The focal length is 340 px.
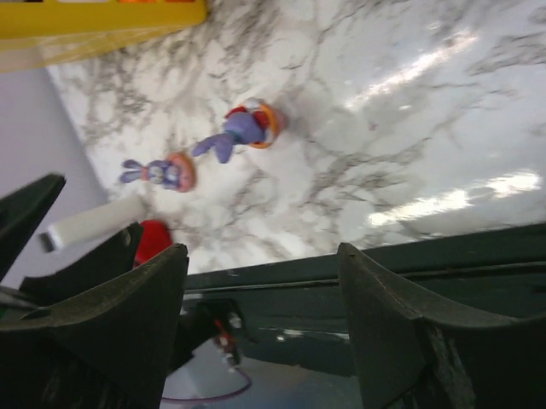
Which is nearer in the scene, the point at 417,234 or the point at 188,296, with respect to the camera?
the point at 417,234

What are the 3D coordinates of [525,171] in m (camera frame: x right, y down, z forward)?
(0.169, -0.023, 0.223)

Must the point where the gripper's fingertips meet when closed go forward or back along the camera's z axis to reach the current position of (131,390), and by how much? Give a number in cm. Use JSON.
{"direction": "back", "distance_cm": 5.6}

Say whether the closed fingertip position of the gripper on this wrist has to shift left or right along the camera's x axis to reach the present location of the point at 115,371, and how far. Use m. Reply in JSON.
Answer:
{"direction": "left", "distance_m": 0.035}

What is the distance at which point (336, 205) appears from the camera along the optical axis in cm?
34.1

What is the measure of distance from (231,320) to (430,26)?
1.634ft

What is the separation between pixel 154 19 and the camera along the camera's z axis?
0.315 m

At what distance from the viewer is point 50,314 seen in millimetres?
75

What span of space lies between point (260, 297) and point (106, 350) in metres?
0.428

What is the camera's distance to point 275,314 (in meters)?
0.483

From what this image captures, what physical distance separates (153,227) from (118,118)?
0.211 metres

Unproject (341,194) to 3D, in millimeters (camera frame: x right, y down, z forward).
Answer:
(66, -11, 332)

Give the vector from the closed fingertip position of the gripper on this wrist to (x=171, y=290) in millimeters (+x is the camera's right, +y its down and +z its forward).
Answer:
(-34, 13, -21)

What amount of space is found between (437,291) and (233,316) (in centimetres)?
35.4

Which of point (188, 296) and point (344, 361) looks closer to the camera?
point (344, 361)

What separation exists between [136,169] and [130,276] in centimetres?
42.4

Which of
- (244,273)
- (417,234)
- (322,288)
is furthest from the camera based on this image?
(244,273)

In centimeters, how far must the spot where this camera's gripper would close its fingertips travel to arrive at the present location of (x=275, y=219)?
26.2

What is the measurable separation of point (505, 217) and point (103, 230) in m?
0.597

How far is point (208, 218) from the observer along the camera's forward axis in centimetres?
51.6

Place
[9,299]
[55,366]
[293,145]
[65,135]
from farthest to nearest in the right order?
1. [65,135]
2. [293,145]
3. [9,299]
4. [55,366]

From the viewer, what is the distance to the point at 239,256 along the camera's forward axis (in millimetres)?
494

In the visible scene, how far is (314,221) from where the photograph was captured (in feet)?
1.210

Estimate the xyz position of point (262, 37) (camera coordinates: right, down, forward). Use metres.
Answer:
(-0.013, -0.168, 0.331)

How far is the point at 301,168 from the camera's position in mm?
355

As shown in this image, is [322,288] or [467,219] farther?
[322,288]

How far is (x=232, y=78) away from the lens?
1.242 feet
